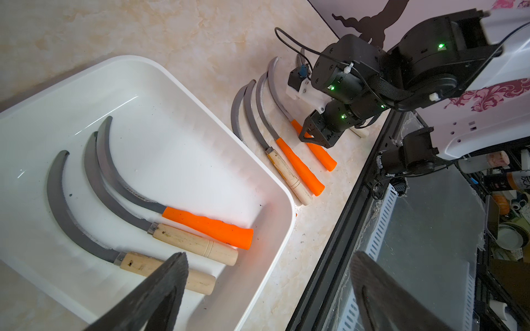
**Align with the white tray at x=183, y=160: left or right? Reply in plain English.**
Horizontally, the white tray at x=183, y=160 is offset from the gripper to the left.

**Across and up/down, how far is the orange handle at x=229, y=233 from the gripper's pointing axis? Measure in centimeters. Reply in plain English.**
Aligning the claw with the orange handle at x=229, y=233 in gripper coordinates takes 6.1 cm to the left and 15.1 cm down.

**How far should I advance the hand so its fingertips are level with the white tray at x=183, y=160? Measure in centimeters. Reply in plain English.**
Looking down the gripper's axis, the fingertips are behind the white tray at x=183, y=160 by 22.1 cm.

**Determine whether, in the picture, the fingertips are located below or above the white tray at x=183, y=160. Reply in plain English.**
The fingertips appear below the white tray at x=183, y=160 in the picture.

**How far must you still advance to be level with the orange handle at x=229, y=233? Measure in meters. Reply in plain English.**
Along the tool axis, the orange handle at x=229, y=233 sits beyond the tool tip by 0.155 m.

